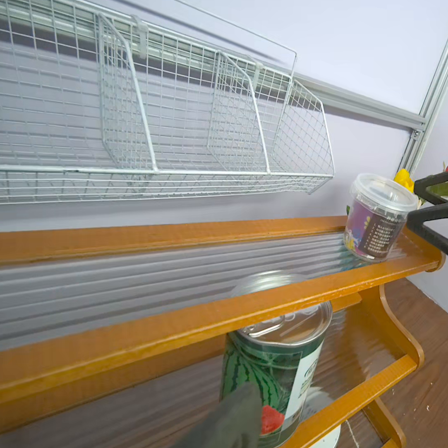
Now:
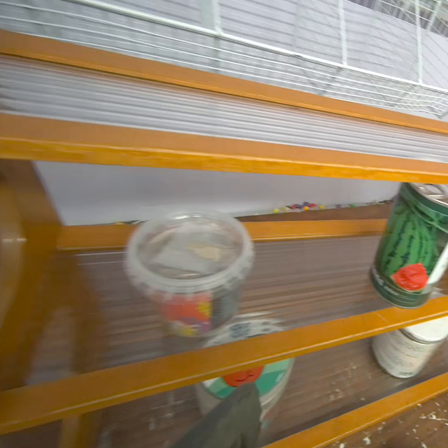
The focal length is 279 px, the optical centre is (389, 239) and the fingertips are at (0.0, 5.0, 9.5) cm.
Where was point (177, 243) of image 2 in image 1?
out of view
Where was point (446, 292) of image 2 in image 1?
[335, 391]
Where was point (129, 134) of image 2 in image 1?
out of view
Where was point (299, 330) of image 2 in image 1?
out of view
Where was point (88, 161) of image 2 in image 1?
out of view
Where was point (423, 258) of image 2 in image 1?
[268, 400]
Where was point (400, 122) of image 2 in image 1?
[229, 237]
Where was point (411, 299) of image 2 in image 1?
[270, 441]
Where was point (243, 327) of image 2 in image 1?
out of view
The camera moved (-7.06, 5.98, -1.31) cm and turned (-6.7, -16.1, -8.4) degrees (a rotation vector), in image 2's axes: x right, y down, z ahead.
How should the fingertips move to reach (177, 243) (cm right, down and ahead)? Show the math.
Same point in image 1: out of view, so can't triangulate
Depth by eye ≈ 18.4 cm
Right of the camera = (x − centre x) × depth ÷ focal length = (177 − 389) × 18.4 ÷ 279 = -14.0 cm
Down from the camera = (y − centre y) × depth ÷ focal length = (243 − 239) × 18.4 ÷ 279 = 0.3 cm
From the fingertips = (right, down, depth) − fingertips = (-14.0, 0.3, 18.4) − (0.0, 5.0, 9.5) = (-14.0, -4.7, 8.9) cm
Between the fingers? no
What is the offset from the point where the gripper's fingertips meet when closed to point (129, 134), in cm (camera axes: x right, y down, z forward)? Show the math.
Same point in image 1: out of view, so can't triangulate
Depth by eye ≈ 12.7 cm
Right of the camera ≈ -11.9 cm
Down from the camera ≈ -4.5 cm
From the fingertips = (right, down, depth) − fingertips = (-11.9, -4.5, 12.7) − (0.0, 5.0, 9.5) = (-11.9, -9.5, 3.2) cm
Between the fingers? no
